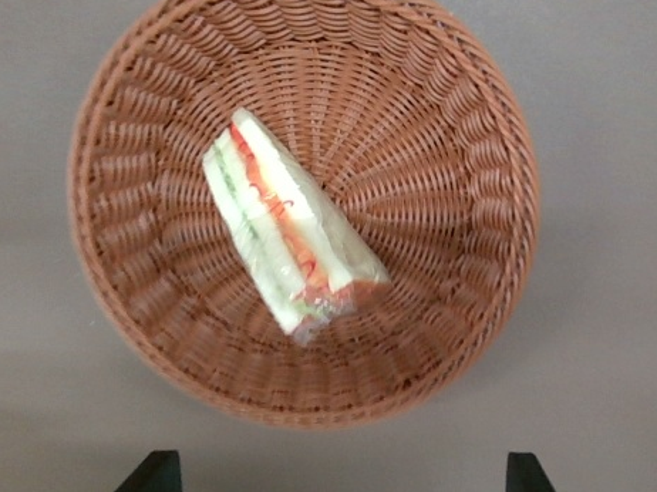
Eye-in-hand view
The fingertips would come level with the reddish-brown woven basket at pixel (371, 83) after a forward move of 222 mm.
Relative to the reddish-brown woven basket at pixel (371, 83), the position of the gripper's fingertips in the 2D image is lower.
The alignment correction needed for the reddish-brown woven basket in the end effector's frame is 2 mm right and 148 mm up.
